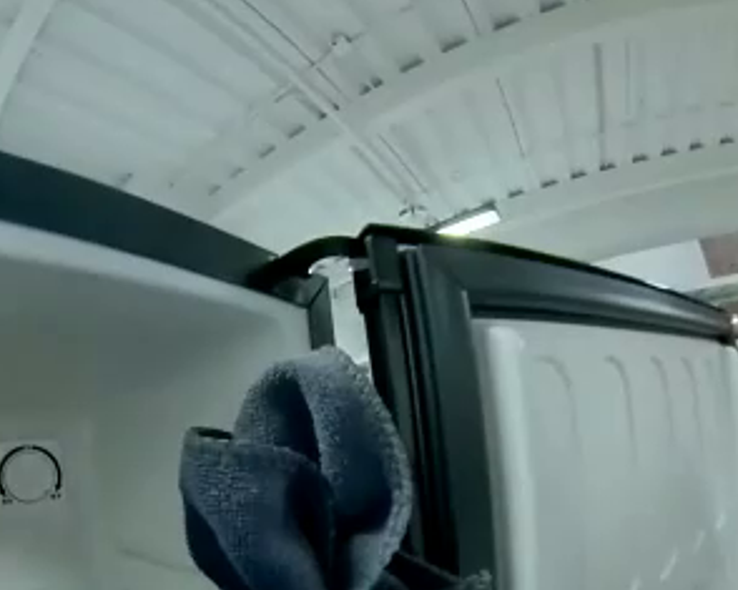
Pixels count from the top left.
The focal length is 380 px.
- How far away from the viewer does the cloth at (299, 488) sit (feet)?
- Roughly 0.3 feet.
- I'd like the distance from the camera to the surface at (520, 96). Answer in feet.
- Roughly 7.2 feet.
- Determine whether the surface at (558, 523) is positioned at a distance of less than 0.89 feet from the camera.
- Yes.
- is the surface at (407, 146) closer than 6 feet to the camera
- No.
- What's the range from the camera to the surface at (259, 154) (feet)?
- Roughly 7.8 feet.
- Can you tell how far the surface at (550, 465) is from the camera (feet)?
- Roughly 0.5 feet.
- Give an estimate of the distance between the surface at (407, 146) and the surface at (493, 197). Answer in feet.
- Roughly 3.3 feet.
